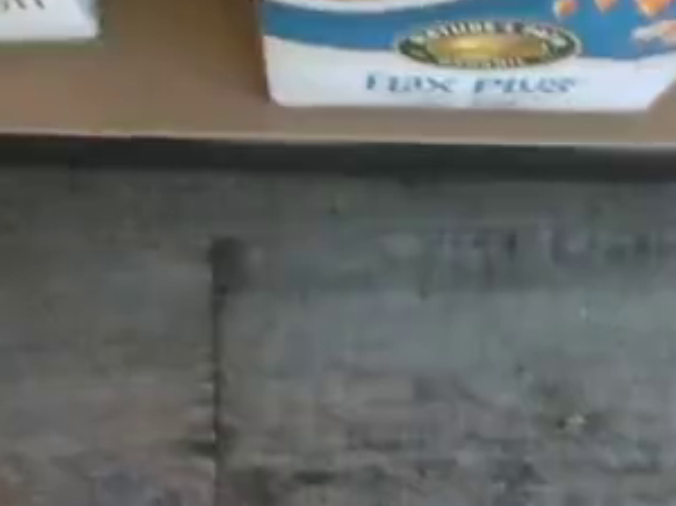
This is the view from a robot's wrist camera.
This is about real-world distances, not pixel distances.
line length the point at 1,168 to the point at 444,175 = 17.0 centimetres.
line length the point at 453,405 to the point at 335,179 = 9.8 centimetres.
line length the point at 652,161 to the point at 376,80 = 12.6 centimetres.
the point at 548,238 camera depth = 52.5 centimetres.
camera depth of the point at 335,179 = 52.7 centimetres.
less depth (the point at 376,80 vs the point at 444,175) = The point at 376,80.
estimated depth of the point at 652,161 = 47.4 centimetres.
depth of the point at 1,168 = 52.7 centimetres.
